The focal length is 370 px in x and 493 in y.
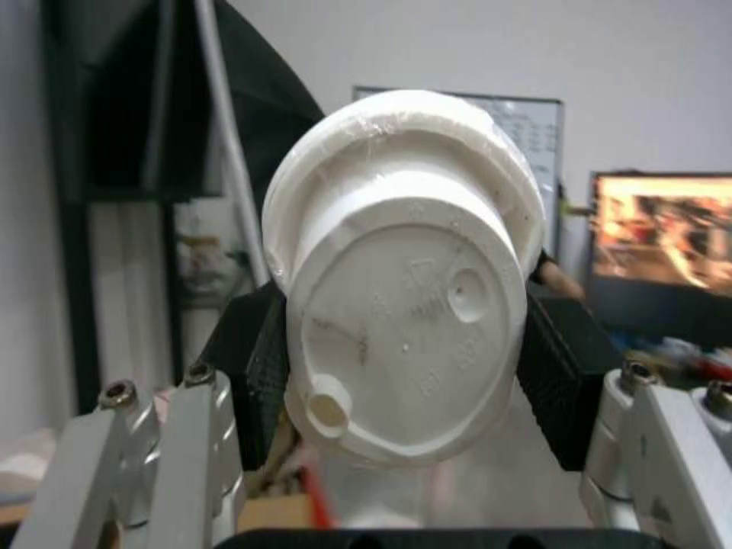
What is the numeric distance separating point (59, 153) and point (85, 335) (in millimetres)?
261

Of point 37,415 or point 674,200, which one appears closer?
point 37,415

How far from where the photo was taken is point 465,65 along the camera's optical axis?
2.354 metres

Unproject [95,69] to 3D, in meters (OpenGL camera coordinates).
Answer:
(-0.513, 0.292, -0.684)

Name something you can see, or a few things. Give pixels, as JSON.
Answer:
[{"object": "white lid", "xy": [403, 282]}]

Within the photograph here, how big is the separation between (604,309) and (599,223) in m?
0.209

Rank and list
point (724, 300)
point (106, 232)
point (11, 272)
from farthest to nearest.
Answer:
point (724, 300) > point (106, 232) > point (11, 272)

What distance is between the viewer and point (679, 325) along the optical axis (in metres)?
1.106

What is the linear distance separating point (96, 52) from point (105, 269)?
345mm

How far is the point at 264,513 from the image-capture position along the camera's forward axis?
61.8 centimetres

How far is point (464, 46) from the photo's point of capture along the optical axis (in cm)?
233.5

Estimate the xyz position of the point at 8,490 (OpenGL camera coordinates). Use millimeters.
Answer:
(-494, -223, -502)

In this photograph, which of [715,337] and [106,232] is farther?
[715,337]

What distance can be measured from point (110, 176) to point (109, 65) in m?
0.160

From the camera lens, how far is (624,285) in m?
1.147

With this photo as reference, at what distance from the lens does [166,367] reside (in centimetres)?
115.2

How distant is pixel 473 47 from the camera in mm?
2330

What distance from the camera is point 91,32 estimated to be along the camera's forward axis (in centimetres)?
67.1
